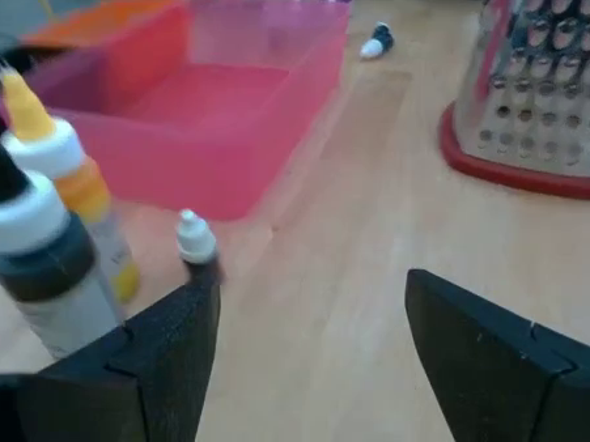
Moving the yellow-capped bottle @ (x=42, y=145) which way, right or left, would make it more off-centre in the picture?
Left.
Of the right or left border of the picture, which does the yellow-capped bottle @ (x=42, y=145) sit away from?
Right.
